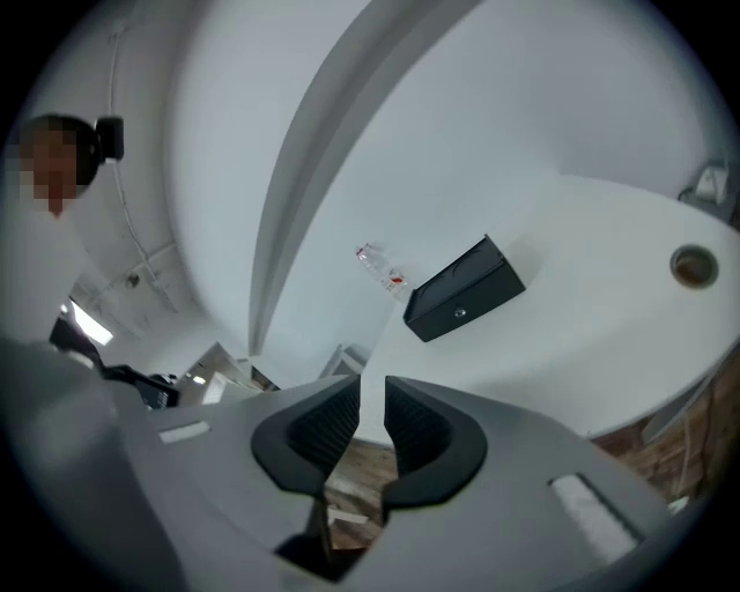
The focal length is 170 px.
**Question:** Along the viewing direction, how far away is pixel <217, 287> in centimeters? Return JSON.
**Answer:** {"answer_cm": 123.7}

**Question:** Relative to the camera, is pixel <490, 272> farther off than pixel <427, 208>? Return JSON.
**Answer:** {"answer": false}

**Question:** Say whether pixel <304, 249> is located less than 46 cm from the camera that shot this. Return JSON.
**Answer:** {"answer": false}

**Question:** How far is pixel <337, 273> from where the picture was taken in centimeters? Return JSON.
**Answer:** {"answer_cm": 83.9}

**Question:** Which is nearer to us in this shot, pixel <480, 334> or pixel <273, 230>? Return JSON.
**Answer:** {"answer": "pixel <480, 334>"}

